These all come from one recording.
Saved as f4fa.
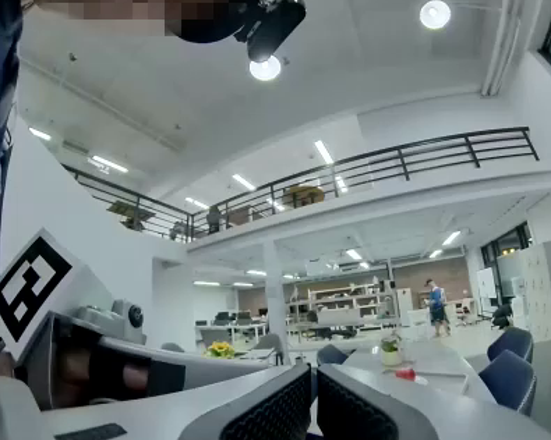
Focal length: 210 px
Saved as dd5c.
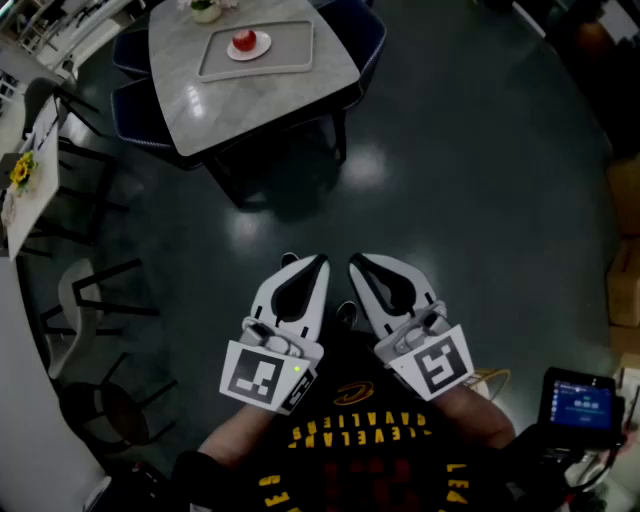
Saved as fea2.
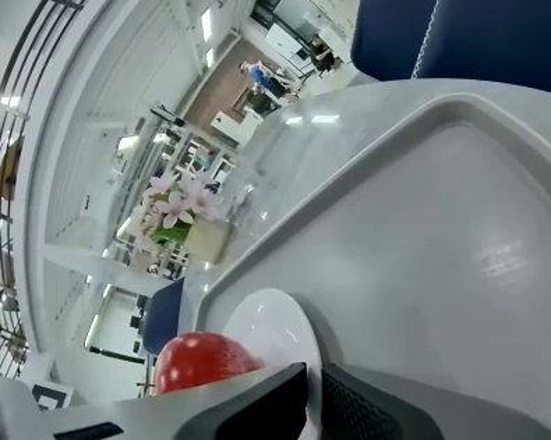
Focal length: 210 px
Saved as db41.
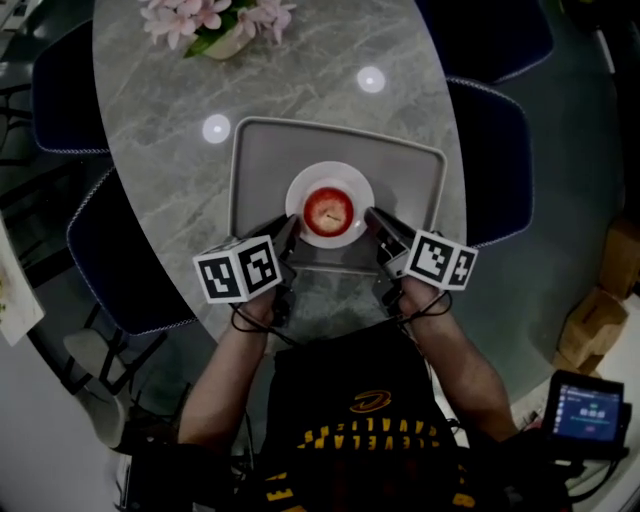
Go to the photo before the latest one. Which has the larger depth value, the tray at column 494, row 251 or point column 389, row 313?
point column 389, row 313
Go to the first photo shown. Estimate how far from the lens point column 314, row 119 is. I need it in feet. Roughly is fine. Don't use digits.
fifteen feet
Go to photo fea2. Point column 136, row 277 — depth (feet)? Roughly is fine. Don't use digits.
eight feet
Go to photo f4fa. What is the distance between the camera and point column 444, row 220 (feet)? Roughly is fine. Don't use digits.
twelve feet
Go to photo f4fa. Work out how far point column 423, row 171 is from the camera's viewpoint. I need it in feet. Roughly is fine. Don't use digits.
ten feet
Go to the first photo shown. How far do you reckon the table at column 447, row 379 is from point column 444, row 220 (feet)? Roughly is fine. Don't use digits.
fourteen feet
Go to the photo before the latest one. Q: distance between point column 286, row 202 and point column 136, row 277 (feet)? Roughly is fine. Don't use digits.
ten feet
